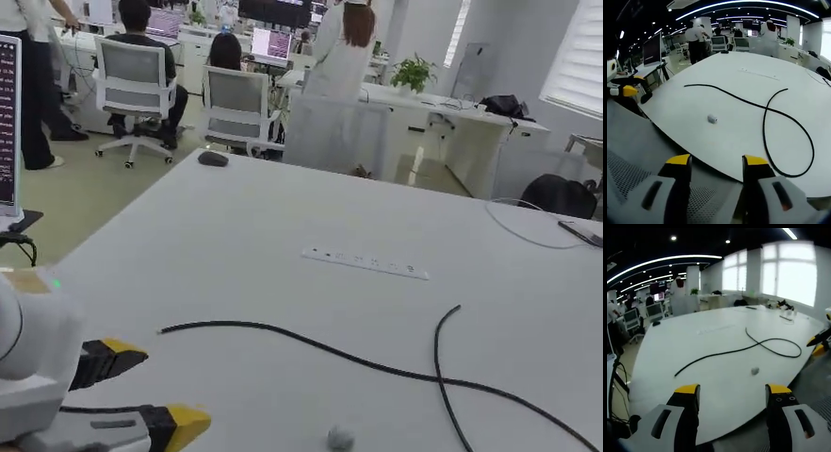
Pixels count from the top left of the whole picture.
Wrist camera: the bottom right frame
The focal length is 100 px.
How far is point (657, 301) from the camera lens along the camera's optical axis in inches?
101.97

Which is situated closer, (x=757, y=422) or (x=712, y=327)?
(x=757, y=422)

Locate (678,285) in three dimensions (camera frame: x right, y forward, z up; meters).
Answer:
(-1.027, 1.991, 1.294)

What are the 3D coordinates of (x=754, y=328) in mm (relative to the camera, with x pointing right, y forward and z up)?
(262, 705, 87)

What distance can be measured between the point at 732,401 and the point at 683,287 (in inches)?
102.41

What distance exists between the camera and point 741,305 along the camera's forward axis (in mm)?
1619

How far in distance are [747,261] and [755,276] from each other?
0.673 metres

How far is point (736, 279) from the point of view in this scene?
3105mm

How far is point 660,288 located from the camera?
2.431 metres

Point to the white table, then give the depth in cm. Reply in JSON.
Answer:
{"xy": [698, 350], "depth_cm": 49.5}

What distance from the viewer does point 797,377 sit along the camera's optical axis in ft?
0.931

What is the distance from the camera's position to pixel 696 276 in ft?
14.762

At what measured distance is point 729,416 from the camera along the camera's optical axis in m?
0.210

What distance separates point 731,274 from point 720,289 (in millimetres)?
1030

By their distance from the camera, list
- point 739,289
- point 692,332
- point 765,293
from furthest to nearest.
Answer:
1. point 739,289
2. point 765,293
3. point 692,332

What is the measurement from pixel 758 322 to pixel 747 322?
0.112 meters

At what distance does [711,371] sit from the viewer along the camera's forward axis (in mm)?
366

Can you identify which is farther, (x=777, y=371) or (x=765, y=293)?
(x=765, y=293)
